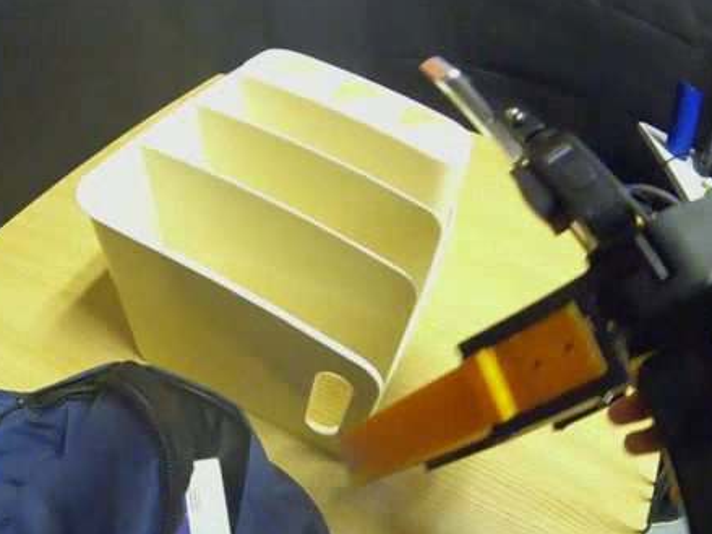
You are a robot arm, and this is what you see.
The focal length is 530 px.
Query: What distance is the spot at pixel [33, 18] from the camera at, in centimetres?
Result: Its depth is about 40.6cm.
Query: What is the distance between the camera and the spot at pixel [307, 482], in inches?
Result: It's about 14.5in away.
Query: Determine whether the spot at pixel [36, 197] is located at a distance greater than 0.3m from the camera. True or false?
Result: true
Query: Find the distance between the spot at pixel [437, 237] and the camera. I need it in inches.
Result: About 17.5in from the camera.
